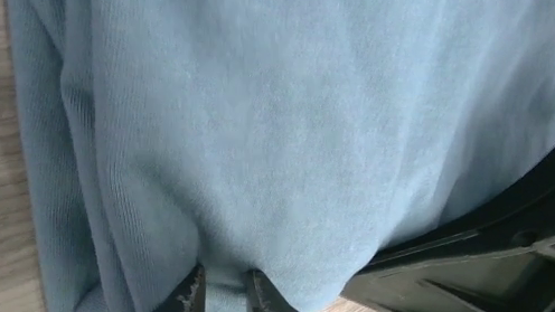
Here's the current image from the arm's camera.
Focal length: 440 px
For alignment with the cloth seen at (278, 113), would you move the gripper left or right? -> right
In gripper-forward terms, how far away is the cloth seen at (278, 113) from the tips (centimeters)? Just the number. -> 3.4
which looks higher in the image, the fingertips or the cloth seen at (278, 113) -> the cloth seen at (278, 113)
